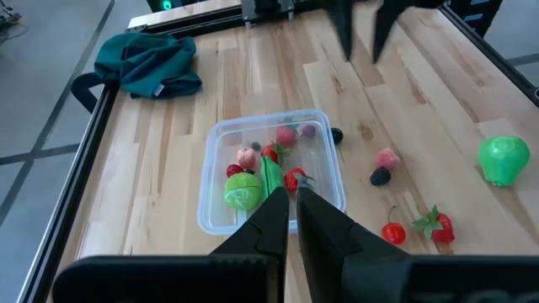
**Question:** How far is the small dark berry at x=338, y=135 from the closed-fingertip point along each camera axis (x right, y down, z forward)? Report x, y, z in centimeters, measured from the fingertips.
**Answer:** (9.5, -4.9, 32.3)

